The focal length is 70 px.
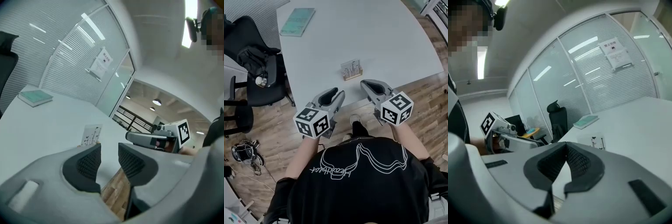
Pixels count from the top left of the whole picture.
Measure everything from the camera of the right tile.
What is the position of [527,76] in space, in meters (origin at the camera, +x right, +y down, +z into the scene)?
(-0.933, -0.972, 1.648)

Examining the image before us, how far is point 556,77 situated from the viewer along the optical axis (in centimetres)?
117.1

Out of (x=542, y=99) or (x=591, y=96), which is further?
(x=542, y=99)

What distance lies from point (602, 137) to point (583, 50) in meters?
1.24

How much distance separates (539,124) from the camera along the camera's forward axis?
5.952 feet

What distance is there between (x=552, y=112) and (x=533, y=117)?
2.923ft

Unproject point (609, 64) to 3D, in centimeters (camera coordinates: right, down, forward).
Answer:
(67.8, -66.3, 64.4)

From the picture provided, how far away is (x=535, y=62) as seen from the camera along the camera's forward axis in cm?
138.3

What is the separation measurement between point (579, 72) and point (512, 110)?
326.0 centimetres

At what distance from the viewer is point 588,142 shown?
199 millimetres

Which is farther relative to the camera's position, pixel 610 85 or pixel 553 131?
pixel 553 131

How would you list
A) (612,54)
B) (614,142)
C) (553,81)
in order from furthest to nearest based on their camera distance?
(553,81) → (612,54) → (614,142)

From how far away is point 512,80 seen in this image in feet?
7.22

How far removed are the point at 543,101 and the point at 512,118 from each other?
826mm

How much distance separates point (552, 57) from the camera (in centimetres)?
110.1

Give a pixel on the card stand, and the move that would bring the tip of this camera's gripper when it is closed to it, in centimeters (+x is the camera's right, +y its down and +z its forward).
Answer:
(597, 142), offset (11.2, 4.9, 7.4)

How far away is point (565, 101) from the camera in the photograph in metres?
1.20

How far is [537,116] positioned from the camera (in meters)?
1.75
